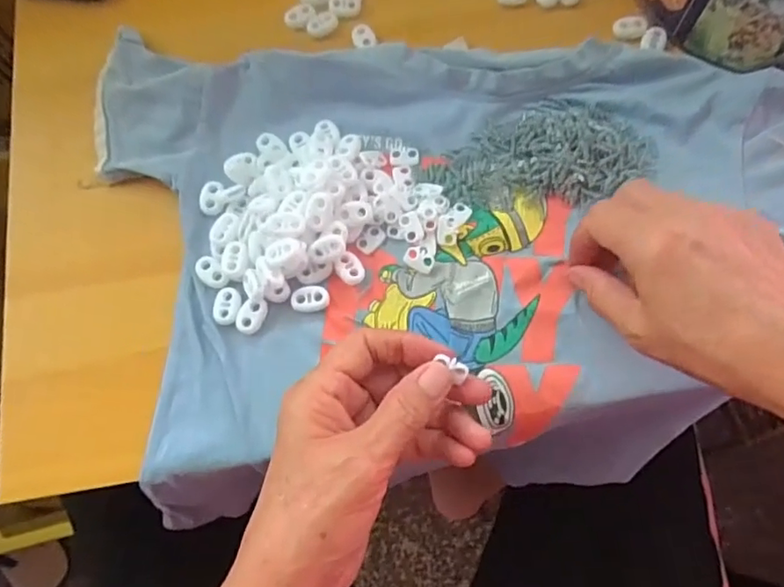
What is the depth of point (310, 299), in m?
0.329
